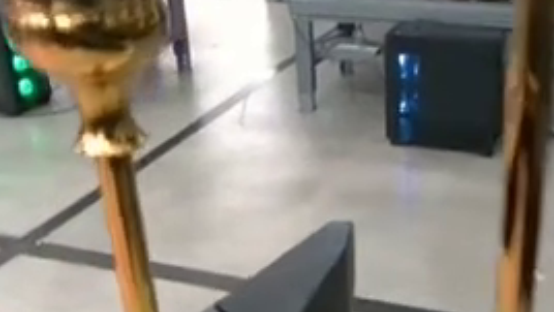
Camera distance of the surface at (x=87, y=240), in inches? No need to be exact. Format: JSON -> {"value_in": 91}
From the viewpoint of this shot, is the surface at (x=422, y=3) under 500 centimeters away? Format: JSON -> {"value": true}
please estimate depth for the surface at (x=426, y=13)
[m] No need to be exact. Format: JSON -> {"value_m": 2.77}
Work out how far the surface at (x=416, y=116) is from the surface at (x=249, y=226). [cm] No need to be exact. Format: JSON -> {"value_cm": 89}
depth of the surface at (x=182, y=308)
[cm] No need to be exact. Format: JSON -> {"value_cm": 195}
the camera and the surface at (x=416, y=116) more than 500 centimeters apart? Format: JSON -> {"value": false}
